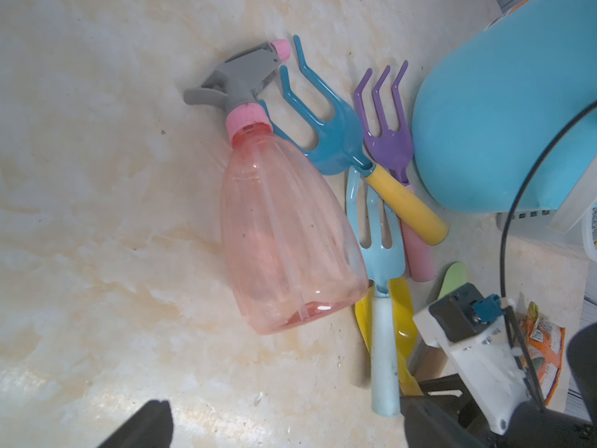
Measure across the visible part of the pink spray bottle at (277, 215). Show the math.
Actual size ≈ 16.9 cm
Opposite edges: (225, 61), (313, 320)
Size in pixels = sqrt((313 - 225)^2 + (320 - 61)^2) = 274 px
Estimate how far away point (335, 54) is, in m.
0.251
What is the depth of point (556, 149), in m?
0.196
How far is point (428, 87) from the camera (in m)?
0.278
